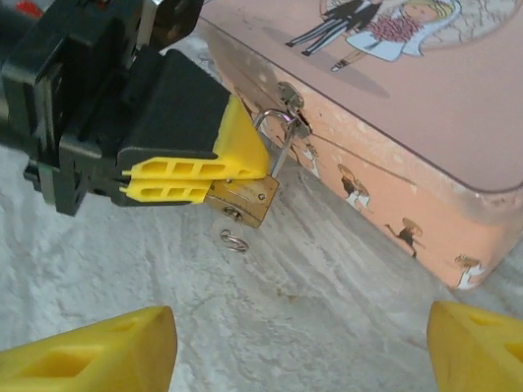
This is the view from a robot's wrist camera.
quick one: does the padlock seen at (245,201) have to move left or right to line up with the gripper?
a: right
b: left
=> a
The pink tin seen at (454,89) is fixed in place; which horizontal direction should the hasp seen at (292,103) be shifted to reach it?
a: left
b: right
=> b
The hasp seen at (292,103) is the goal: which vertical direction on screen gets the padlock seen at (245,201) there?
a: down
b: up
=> b
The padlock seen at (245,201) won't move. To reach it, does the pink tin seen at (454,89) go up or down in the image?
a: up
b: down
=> b
